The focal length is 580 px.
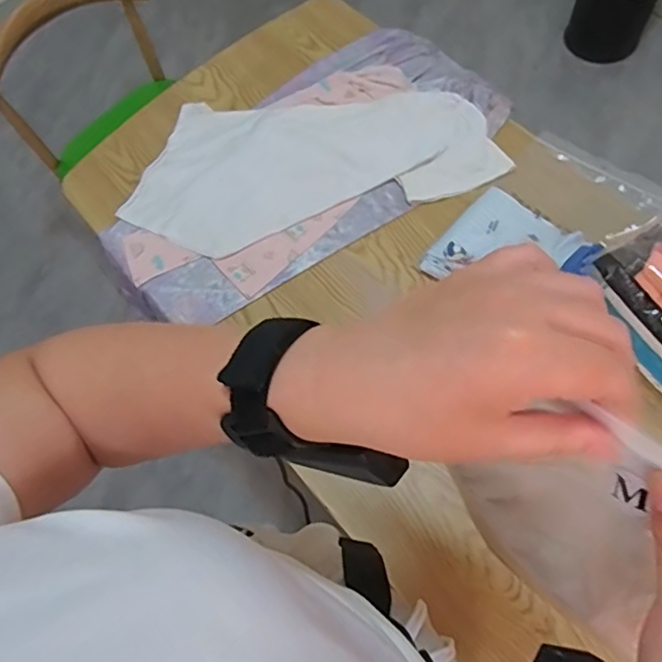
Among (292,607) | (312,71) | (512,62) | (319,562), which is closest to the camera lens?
(292,607)

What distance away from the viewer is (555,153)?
0.889m

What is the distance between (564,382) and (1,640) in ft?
0.678

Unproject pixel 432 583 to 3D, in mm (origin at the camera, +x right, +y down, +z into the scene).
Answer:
(116, 289, 671)

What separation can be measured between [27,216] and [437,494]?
1847 mm

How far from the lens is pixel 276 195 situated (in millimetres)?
859

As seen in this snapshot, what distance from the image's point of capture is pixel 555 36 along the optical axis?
200.3 cm

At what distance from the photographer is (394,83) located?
93.0 cm

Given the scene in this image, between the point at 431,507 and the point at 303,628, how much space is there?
0.471 metres

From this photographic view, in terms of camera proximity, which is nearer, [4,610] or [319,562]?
[4,610]

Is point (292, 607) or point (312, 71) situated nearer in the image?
point (292, 607)

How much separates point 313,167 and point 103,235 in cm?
34.0

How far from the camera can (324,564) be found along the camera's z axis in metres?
0.465

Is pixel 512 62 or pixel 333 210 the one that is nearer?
pixel 333 210

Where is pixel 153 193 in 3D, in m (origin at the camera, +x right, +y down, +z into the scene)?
(-0.276, -0.214, 0.886)

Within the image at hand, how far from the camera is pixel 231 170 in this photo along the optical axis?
879 millimetres

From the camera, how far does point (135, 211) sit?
2.901ft

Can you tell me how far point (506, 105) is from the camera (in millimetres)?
924

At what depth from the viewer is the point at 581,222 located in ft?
2.726

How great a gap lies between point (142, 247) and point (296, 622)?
0.714 metres

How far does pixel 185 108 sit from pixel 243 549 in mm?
850

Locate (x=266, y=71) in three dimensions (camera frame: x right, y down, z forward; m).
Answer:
(-0.115, -0.463, 1.018)

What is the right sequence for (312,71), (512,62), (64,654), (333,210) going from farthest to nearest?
(512,62) → (312,71) → (333,210) → (64,654)
